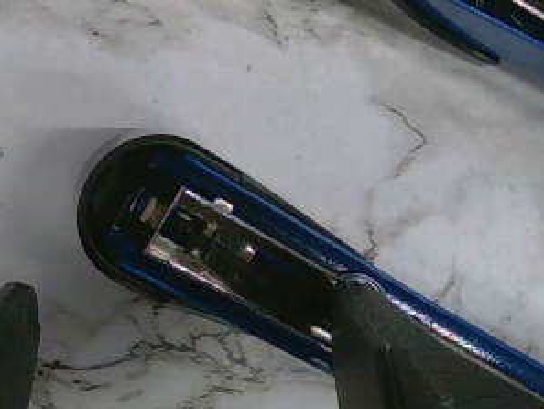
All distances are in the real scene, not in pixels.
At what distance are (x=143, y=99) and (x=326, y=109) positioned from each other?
40mm

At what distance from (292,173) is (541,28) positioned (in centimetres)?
5.7

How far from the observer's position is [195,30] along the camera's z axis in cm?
15.6

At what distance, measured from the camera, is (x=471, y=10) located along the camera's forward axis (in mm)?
147

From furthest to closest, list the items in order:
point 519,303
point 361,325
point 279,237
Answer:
point 519,303, point 279,237, point 361,325

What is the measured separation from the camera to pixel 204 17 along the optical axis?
15.7 centimetres

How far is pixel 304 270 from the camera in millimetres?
150

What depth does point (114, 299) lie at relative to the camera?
0.161 m

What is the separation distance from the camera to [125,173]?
14.1cm

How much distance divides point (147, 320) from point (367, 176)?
5.7 centimetres

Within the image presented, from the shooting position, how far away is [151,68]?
155 millimetres

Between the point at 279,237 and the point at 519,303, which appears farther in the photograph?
the point at 519,303

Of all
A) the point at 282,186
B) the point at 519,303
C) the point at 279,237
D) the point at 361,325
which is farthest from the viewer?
the point at 519,303

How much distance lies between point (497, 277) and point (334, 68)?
6.9 cm

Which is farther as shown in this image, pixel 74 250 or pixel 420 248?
pixel 420 248

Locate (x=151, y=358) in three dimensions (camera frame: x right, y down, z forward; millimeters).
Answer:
(-26, 33, 167)

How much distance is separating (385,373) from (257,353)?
0.075 m

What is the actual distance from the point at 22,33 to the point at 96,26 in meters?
0.014

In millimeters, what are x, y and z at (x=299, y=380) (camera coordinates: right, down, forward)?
(6, 40, 182)

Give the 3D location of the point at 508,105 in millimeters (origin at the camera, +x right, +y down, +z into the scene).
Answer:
(55, -23, 188)

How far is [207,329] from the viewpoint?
17.1 centimetres

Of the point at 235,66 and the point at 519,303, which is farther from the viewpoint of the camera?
the point at 519,303

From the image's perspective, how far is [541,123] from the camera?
0.193 m
